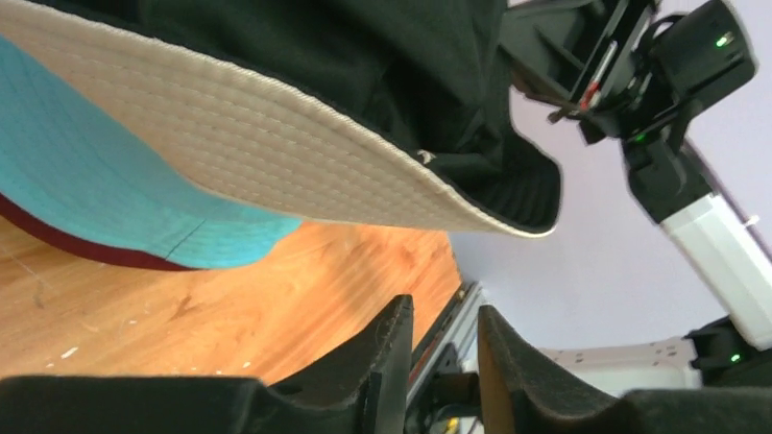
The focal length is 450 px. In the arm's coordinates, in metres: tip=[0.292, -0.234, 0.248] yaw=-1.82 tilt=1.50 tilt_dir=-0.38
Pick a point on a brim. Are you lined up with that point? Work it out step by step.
Brim: at (82, 175)
Spot straight below the gripper: (56, 386)
Gap right in the image ≈ -0.068 m (as if seen from straight overhead; perspective puts the point's pixel right of the landing spot)
Gap up in the image ≈ 0.057 m
Image right, in the arm's axes = (cos(yaw), sin(yaw)) = (cos(-1.82), sin(-1.82)) = (-0.247, -0.969)
Image up, in the arm's axes = (-sin(yaw), cos(yaw)) = (0.969, -0.247)
Move = gap right × image right + gap up × image up = -0.068 × (-0.247, -0.969) + 0.057 × (0.969, -0.247) = (0.072, 0.052) m
Target = tip + move = (0.292, -0.234) + (0.072, 0.052) = (0.364, -0.182) m
Length of the move = √(0.072² + 0.052²) = 0.089 m
Lined up (within 0.02 m)? 0.089 ≥ 0.02, so no
